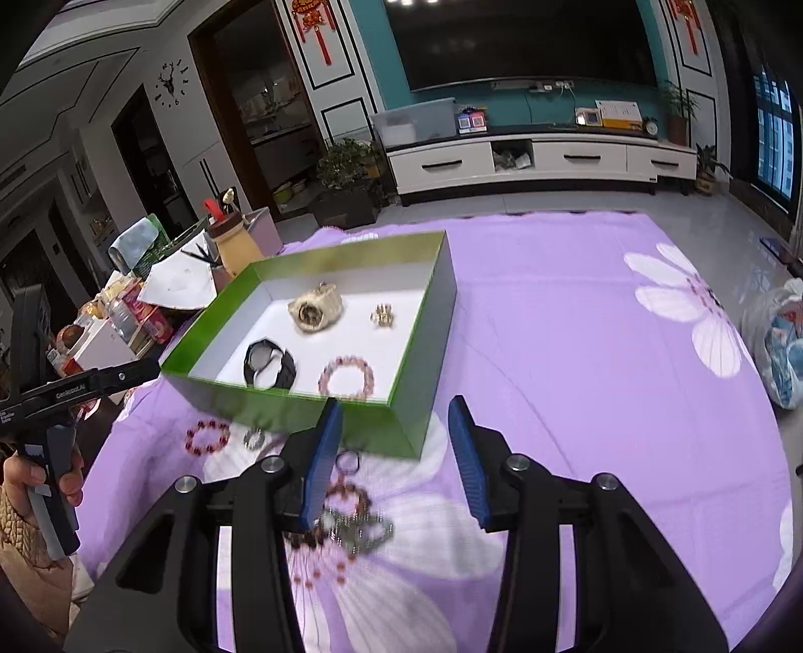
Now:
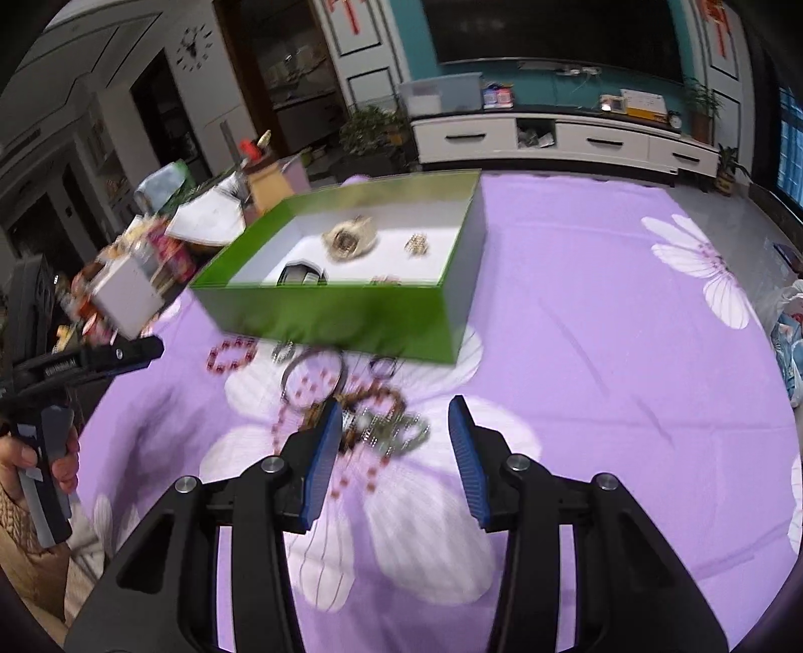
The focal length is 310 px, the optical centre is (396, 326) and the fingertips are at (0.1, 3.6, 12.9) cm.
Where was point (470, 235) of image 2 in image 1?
[434, 303]
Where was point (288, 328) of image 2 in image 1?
[256, 414]
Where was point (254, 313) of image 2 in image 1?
[223, 396]
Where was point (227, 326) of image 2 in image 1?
[200, 406]
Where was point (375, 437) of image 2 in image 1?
[340, 538]
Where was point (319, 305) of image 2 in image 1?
[283, 395]
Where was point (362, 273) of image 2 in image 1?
[326, 351]
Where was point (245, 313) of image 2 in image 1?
[215, 394]
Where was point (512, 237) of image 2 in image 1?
[483, 295]
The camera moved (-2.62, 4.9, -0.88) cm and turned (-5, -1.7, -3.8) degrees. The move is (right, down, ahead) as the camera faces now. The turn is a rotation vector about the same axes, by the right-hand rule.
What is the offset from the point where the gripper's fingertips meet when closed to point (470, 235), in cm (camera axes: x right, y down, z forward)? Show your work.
Same point in image 1: (434, 303)
Lens distortion: too large to triangulate
Estimated depth ~ 23.7 cm
Right of the camera ~ 5.9 cm
Down from the camera ~ -7.4 cm
Offset = (right, down, depth) - fingertips = (5.9, -7.4, 23.7) - (0.1, 3.6, 12.9) = (5.8, -11.0, 10.8) cm
Between the fingers? no
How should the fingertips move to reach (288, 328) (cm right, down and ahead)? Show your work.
Same point in image 1: (256, 414)
Lens distortion: too large to triangulate
Estimated depth ~ 25.7 cm
Right of the camera ~ -9.4 cm
Down from the camera ~ 0.1 cm
Offset = (right, down, depth) - fingertips = (-9.4, 0.1, 25.7) - (0.1, 3.6, 12.9) = (-9.5, -3.5, 12.8) cm
Between the fingers? no
